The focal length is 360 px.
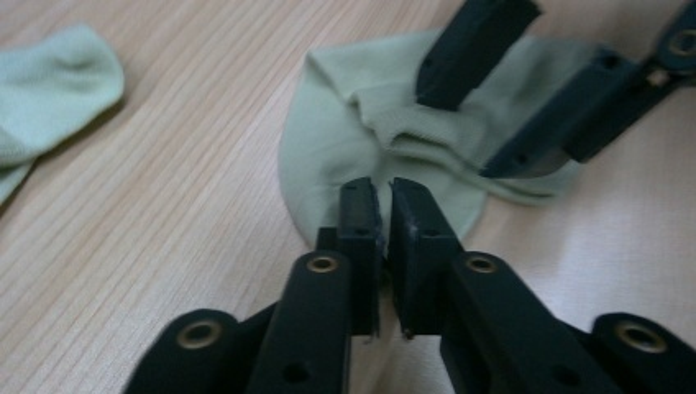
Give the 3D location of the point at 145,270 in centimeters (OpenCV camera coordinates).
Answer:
(-6.6, 2.3, 11.4)

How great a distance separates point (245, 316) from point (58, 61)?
0.129m

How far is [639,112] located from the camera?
3.05 inches

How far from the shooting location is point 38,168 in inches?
5.34

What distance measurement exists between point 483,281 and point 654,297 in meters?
0.078

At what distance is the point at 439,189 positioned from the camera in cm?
10.8

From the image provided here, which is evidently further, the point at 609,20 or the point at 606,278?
the point at 609,20

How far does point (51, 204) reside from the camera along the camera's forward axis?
12.8cm

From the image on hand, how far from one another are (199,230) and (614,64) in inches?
4.85

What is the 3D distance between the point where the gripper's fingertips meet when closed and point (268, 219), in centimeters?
3.8

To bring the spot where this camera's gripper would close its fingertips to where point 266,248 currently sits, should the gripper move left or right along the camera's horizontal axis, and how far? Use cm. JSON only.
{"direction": "left", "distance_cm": 3.6}

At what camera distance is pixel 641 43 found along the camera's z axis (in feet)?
0.509

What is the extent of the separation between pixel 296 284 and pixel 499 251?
7.5 cm

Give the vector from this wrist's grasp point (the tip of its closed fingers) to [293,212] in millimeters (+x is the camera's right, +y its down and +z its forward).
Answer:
(-28, -2, 3)

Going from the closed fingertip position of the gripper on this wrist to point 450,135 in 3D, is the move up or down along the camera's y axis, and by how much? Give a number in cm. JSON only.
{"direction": "up", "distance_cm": 2.5}

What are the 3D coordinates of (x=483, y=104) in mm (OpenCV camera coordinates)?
(47, -33, 124)

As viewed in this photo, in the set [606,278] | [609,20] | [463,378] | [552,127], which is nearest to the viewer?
[463,378]

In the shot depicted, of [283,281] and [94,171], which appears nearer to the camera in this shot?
[283,281]

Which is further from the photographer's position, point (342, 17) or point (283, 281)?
point (342, 17)

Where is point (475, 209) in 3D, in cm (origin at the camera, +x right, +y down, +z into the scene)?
(4.0, 0.4, 11.2)

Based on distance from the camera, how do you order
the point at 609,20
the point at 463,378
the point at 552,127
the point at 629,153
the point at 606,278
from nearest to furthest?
the point at 463,378 → the point at 552,127 → the point at 606,278 → the point at 629,153 → the point at 609,20

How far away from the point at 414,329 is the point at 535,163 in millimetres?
52

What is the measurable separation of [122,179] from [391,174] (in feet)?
0.327

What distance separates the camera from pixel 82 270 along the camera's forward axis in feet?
0.378

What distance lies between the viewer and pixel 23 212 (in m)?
0.126

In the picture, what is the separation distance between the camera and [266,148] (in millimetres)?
136

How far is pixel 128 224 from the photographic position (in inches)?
4.83
